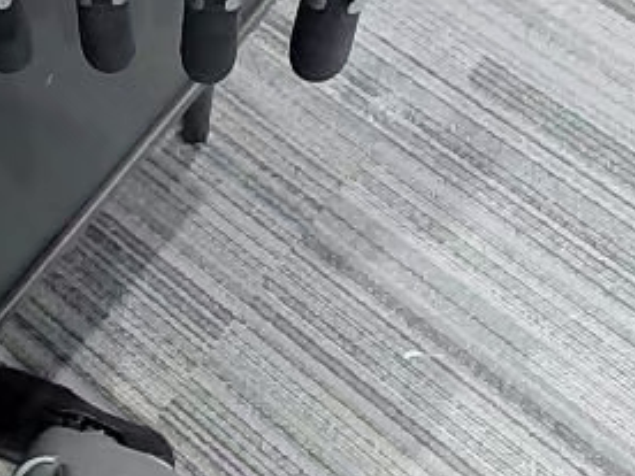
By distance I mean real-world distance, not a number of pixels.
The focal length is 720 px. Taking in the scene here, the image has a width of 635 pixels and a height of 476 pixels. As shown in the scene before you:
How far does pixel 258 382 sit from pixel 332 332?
0.232 ft

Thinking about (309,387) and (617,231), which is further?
(617,231)

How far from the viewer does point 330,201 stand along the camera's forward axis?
0.614 metres

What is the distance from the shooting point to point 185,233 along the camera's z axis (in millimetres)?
591

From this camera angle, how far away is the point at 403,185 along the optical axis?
2.050 ft

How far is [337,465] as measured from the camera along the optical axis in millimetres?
570

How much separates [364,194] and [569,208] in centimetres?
15.9

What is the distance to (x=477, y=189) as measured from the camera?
63.2 cm

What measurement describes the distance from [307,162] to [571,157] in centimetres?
21.0

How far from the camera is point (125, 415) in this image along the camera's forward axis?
554mm

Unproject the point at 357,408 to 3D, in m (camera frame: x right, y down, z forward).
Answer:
(0.029, 0.131, 0.580)

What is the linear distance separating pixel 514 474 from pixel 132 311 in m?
0.311

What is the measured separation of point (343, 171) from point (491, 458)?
0.246m

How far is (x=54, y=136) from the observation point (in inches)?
10.52

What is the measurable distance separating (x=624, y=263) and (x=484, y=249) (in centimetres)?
10.5

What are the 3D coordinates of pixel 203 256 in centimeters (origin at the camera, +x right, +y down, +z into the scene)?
(-9.2, 1.5, 58.9)

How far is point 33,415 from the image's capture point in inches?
20.60

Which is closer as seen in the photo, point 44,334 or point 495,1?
point 44,334

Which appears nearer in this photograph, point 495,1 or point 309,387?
point 309,387

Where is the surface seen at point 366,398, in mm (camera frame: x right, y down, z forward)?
(36, 124, 583)

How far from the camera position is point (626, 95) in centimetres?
66.6
